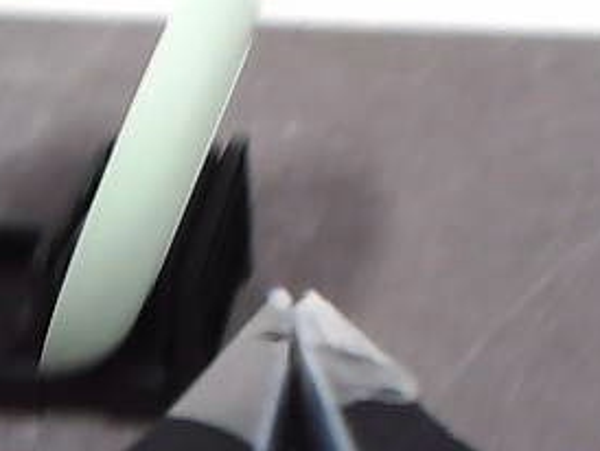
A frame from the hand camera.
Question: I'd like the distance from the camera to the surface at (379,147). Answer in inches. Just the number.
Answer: 24.3

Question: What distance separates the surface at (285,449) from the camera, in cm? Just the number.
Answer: 11.9

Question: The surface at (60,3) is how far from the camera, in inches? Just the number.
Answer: 32.0

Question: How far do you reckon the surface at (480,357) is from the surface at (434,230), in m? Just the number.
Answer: 0.104

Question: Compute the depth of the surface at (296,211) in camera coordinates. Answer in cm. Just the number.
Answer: 55.7

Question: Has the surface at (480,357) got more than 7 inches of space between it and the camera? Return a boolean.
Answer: true

